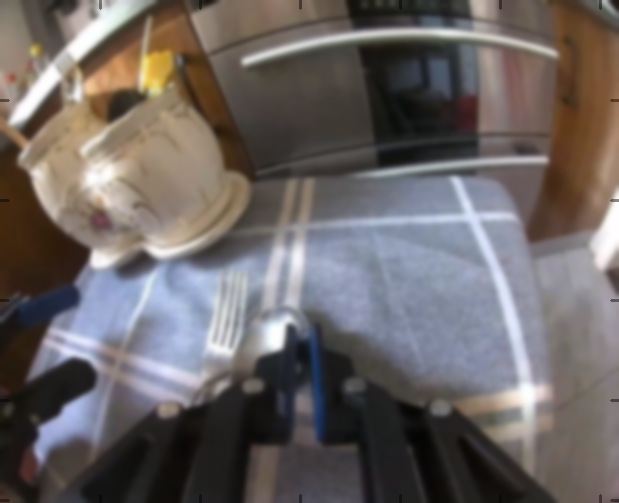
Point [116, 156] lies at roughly 0.121 m from the camera.
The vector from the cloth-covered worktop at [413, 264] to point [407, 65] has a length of 0.336 m.
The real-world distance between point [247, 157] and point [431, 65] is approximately 0.331 m.
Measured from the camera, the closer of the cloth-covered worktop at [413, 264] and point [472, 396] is point [472, 396].
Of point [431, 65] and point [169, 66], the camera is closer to point [169, 66].
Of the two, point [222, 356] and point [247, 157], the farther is point [247, 157].
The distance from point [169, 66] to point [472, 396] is 0.269 m.
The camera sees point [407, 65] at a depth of 0.309 m.
